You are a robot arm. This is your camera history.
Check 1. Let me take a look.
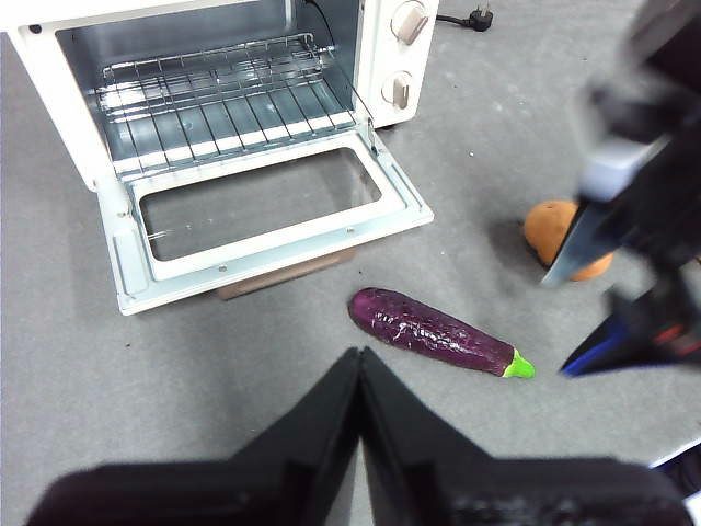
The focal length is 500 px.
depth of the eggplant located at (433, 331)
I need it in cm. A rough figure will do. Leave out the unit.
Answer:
44
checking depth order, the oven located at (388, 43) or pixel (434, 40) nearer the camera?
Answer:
oven located at (388, 43)
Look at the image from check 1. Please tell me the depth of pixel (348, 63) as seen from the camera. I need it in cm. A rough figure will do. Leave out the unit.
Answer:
53
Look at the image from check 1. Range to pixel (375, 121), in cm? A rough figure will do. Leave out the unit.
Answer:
57
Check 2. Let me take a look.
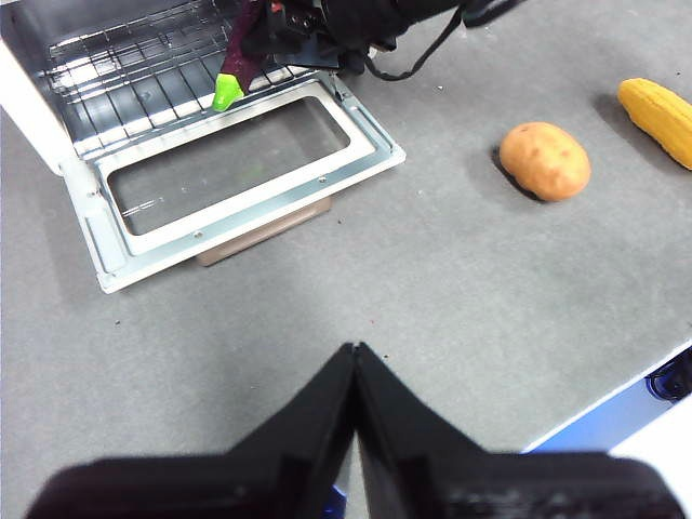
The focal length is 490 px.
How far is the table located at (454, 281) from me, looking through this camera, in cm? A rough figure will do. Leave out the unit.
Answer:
45
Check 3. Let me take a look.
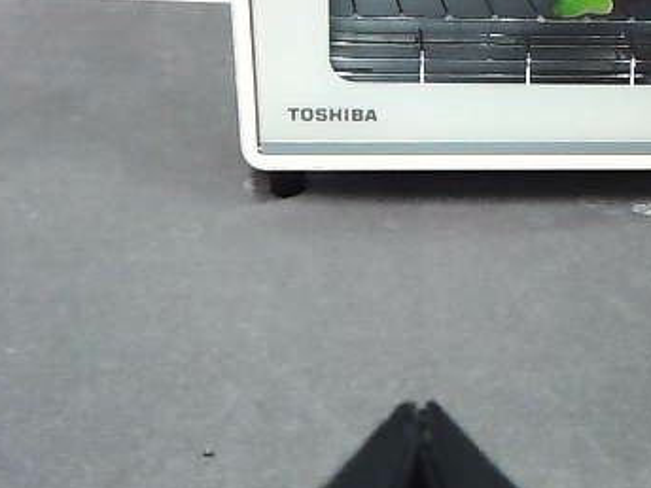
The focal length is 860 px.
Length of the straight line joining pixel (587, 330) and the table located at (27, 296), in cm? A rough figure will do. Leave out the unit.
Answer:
23
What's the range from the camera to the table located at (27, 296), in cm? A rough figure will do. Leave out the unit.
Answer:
38
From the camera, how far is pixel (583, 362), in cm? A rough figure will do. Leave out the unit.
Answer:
33
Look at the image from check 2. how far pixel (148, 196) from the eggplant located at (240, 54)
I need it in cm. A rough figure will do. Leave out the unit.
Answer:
17
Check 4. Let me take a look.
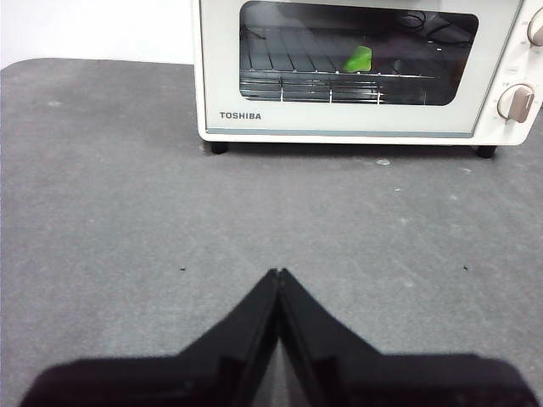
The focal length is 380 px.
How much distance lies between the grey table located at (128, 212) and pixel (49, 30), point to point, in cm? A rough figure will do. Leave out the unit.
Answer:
52
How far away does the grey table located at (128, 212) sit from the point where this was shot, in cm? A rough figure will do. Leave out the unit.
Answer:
34
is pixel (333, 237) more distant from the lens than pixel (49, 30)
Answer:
No
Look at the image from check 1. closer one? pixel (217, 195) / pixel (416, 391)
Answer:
pixel (416, 391)
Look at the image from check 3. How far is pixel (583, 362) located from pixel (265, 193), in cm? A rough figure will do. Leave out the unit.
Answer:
19
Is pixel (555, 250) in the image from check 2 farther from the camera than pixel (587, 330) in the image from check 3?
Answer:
Yes
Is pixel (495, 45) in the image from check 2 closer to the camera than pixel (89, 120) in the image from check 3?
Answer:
No
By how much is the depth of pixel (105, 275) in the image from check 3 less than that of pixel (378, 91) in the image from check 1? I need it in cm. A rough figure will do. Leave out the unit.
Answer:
15
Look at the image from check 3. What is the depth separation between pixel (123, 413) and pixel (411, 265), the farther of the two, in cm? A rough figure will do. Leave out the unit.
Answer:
8
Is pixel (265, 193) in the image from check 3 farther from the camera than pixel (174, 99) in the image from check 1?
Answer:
No
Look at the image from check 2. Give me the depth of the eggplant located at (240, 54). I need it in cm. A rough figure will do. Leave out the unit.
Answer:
46
